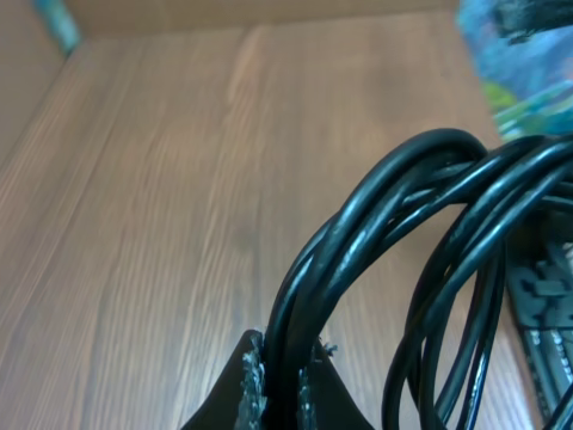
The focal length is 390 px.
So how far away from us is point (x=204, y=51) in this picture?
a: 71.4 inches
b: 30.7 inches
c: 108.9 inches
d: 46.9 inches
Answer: b
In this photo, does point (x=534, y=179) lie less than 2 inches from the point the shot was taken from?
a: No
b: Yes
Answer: a
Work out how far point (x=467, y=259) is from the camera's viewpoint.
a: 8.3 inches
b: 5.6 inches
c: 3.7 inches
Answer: c
